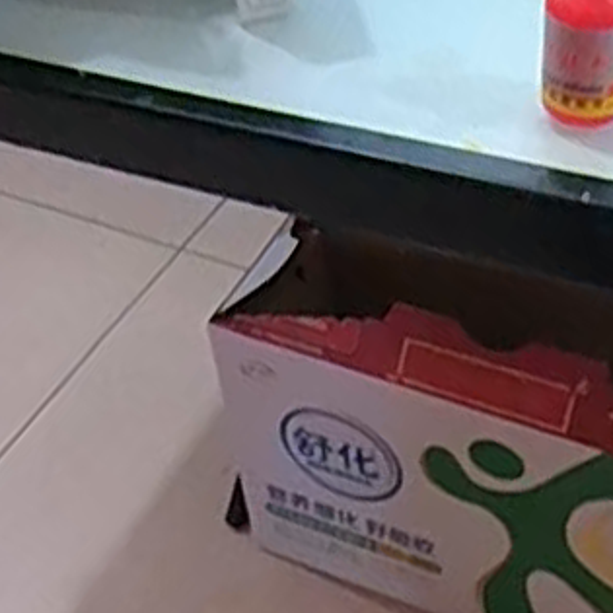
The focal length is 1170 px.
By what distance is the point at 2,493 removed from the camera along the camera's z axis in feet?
2.941

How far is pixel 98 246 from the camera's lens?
1.067 m

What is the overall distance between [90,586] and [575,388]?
0.402 metres

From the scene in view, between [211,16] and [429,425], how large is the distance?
29.7 cm

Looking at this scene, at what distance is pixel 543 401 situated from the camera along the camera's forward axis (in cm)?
59.7

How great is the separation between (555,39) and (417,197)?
8.1 centimetres

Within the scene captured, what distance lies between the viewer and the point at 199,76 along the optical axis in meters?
0.392

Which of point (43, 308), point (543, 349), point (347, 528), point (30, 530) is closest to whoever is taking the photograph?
point (543, 349)

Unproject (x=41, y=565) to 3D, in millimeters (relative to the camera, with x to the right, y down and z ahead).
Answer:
(-185, 180, 842)

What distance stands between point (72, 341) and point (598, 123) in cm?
70.6

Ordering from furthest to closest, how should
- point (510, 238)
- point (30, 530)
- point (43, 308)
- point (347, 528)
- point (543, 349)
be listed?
point (43, 308) → point (30, 530) → point (347, 528) → point (543, 349) → point (510, 238)

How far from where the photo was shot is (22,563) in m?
0.845

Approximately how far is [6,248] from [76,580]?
36.9 cm

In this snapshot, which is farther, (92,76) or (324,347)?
(324,347)

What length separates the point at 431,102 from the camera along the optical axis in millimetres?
371

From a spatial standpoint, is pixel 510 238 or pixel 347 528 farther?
pixel 347 528

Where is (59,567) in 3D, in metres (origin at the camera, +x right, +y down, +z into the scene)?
(-0.172, 0.181, 0.839)

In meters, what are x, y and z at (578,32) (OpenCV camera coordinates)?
(0.079, -0.079, 0.329)

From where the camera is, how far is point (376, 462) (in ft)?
2.272

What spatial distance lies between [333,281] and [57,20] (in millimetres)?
313

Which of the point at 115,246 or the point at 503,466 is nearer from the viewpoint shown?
the point at 503,466

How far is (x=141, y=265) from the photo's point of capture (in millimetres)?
1043

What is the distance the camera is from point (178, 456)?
0.896 metres
